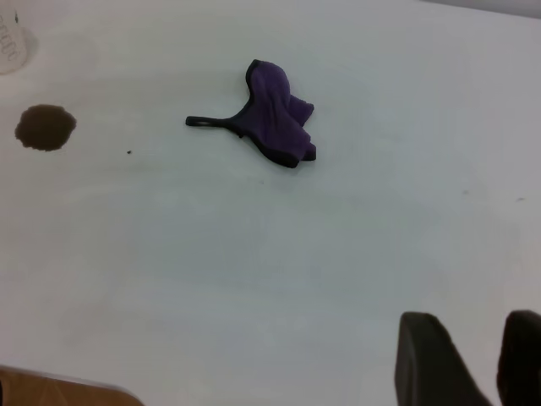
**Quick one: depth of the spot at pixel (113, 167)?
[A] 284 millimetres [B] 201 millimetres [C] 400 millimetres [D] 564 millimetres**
D

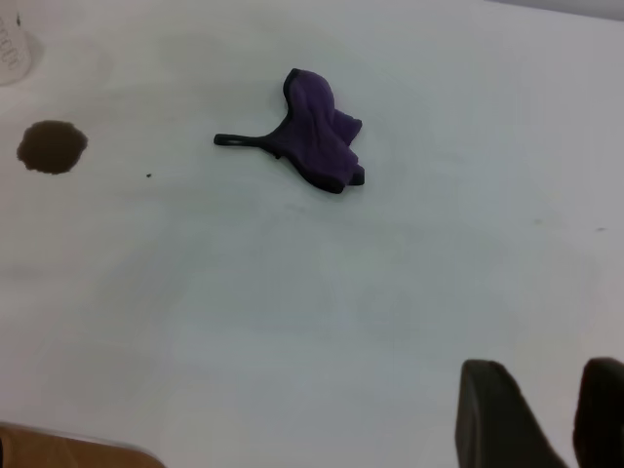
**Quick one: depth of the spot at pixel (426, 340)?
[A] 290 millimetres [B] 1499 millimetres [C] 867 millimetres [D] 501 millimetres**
D

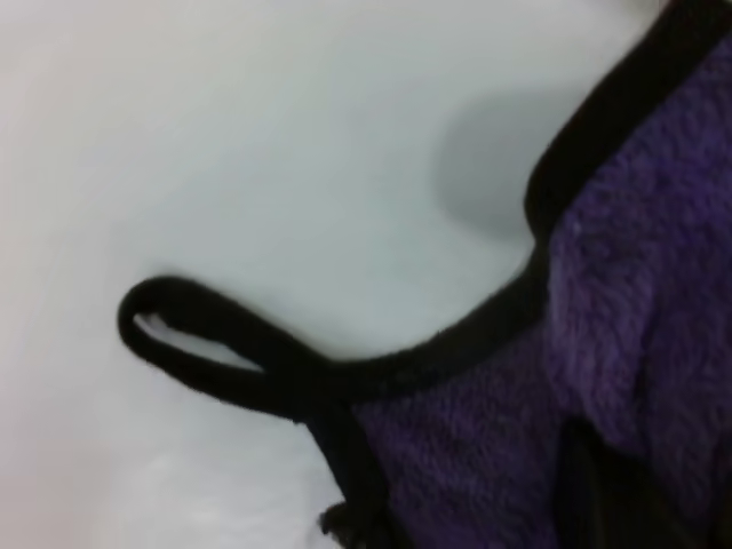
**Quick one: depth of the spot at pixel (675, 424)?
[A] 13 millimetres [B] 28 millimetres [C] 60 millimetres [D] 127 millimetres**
D

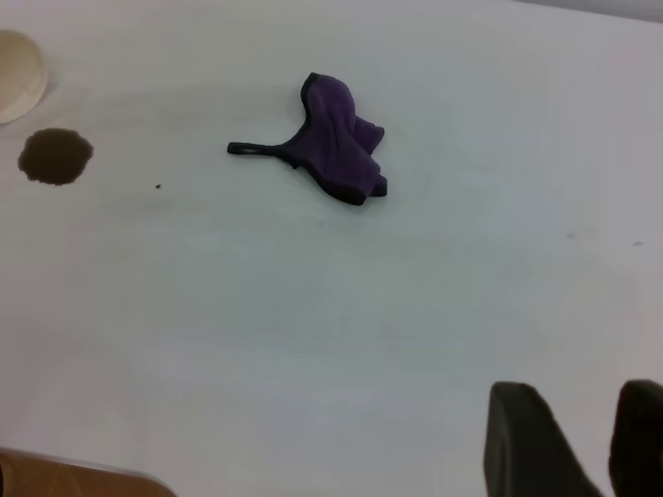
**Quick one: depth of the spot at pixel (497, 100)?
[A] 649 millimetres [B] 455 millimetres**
A

